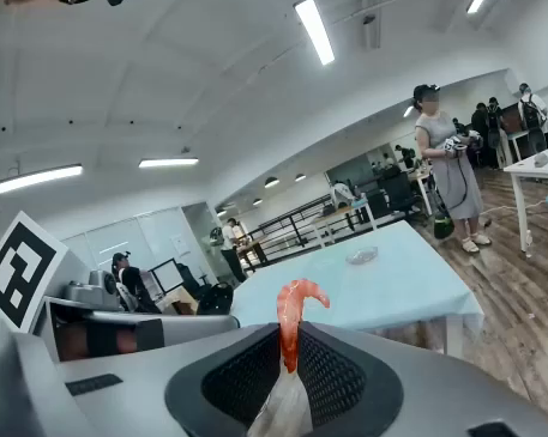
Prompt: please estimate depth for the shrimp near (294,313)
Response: 0.10 metres

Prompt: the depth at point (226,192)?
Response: 4.66 metres

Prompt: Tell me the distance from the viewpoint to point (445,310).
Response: 0.29 metres

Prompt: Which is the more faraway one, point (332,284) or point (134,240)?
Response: point (134,240)

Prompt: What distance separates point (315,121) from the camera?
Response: 3.36 metres

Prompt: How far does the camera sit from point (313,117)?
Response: 3.36 metres

